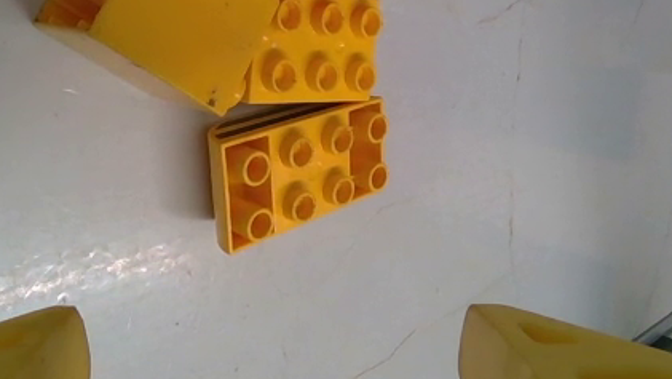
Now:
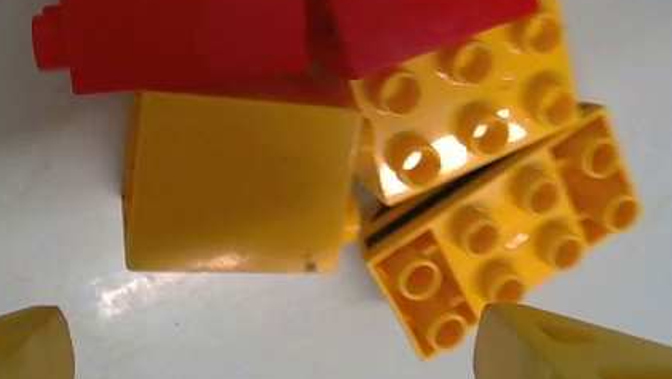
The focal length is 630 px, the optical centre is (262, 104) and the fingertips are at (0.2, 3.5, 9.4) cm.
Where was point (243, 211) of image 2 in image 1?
[187, 29]
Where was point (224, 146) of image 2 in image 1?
out of view
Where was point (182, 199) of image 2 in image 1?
out of view
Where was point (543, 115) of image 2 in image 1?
[356, 81]
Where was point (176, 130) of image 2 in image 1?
out of view
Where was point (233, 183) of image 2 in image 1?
[190, 2]
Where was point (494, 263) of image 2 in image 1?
[298, 184]
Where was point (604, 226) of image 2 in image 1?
[365, 183]
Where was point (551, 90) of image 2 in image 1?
[363, 65]
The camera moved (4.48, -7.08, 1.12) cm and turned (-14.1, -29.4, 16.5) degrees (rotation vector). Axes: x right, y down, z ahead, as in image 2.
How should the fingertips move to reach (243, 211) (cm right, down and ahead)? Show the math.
In image 1: (187, 29)
Lens distortion: small
Without the rotation = (187, 29) rotated by (14.1, 29.4, -16.5) degrees = (480, -171)
Parallax in y = -171 - 211 = -382 px
Pixels from centre = -171 - 104 = -275 px
Depth = (focal length * move down - pixels from centre * move ahead) / parallax = (630 * (-7.08) - (-275) * 1.12) / (-382) = (-4460.4 - (-308)) / (-382) = -4152.4 / (-382) = 10.9 cm
Right of the camera = (x - centre x) * depth / focal length = (243 - 262) * 10.9 / 630 = -0.3 cm
Down from the camera = (y - centre y) * depth / focal length = (211 - 104) * 10.9 / 630 = 1.9 cm
From the fingertips = (right, down, depth) - fingertips = (-0.3, 1.9, 10.9) - (0.2, 3.5, 9.4) = (-0.5, -1.6, 1.5) cm
Between the fingers? no
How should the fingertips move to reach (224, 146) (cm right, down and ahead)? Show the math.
In image 1: out of view, so can't triangulate
Estimated depth ~ 10.5 cm
Right of the camera = (x - centre x) * depth / focal length = (224 - 262) * 10.5 / 630 = -0.6 cm
Down from the camera = (y - centre y) * depth / focal length = (146 - 104) * 10.5 / 630 = 0.7 cm
From the fingertips = (right, down, depth) - fingertips = (-0.6, 0.7, 10.5) - (0.2, 3.5, 9.4) = (-0.8, -2.8, 1.1) cm
Between the fingers? no
